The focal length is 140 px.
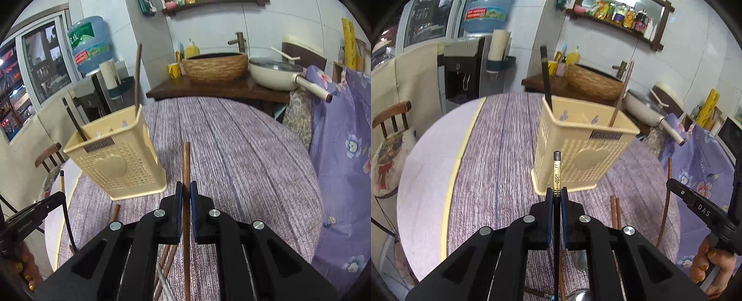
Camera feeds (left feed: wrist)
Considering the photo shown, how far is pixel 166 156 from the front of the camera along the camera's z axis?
1.123 ft

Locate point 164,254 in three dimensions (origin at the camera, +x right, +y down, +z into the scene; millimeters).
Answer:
(-33, 162, 175)

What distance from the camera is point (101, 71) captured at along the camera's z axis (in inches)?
23.98

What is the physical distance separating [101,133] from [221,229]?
0.834ft

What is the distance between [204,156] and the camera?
317mm

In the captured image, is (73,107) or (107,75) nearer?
(107,75)

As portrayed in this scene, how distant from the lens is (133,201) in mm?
261

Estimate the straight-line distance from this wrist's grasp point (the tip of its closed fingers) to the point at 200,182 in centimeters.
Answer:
14.4

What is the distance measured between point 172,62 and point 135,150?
1047 millimetres

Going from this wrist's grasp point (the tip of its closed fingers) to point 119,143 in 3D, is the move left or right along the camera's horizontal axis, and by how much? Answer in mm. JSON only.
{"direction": "left", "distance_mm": 91}

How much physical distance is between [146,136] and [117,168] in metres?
0.07

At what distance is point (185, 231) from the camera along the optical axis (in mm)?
108

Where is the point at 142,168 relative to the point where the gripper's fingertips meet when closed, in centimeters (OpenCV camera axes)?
(-7.0, -0.6, 9.0)

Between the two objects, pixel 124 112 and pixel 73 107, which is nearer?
pixel 124 112

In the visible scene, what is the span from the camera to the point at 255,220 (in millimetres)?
189

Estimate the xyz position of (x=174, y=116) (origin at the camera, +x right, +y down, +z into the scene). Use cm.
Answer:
(-4.0, -11.4, 48.4)

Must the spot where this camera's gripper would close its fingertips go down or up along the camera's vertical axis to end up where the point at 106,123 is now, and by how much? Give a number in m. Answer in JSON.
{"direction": "up", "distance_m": 0.082}

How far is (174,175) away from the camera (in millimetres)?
296

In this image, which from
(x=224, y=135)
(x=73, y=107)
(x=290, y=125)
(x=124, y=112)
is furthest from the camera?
(x=73, y=107)

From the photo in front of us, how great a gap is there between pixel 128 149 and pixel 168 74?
96.3 centimetres

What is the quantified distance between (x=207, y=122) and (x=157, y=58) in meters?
0.73

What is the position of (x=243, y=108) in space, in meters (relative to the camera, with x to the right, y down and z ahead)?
(0.193, -0.136, 0.440)

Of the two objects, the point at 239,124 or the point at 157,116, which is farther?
the point at 157,116

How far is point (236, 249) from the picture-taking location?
46 millimetres

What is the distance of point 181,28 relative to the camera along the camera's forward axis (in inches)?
31.45

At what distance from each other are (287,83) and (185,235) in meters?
0.65

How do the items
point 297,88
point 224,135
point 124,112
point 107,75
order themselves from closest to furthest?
1. point 124,112
2. point 224,135
3. point 297,88
4. point 107,75
